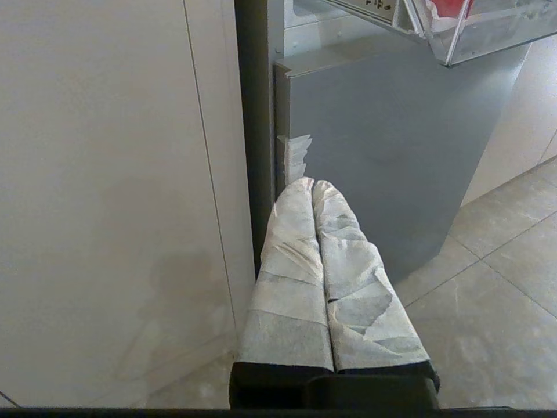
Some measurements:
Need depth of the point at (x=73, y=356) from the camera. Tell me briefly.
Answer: Roughly 70.8 centimeters.
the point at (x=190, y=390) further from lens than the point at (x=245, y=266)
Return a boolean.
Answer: True
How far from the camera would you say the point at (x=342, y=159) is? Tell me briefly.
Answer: Close to 66.7 centimeters.
